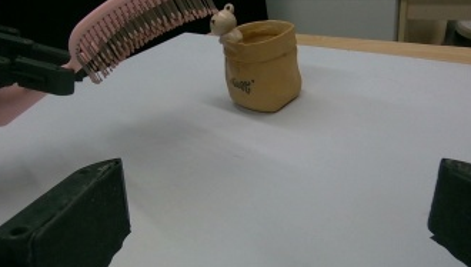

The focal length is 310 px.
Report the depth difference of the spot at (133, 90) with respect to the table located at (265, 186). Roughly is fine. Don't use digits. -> twenty-four centimetres
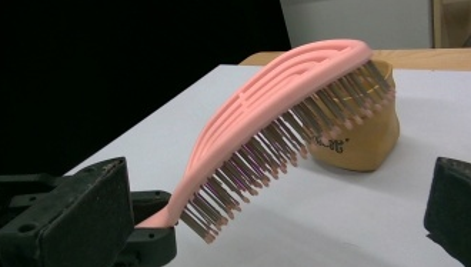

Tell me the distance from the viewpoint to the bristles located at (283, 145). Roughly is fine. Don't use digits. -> thirteen centimetres
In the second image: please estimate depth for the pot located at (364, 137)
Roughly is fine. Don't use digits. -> twenty-four centimetres
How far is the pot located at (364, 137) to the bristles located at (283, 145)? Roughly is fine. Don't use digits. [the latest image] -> fourteen centimetres
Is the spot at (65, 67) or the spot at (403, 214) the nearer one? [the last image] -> the spot at (403, 214)
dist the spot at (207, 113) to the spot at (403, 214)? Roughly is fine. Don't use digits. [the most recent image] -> thirty-two centimetres
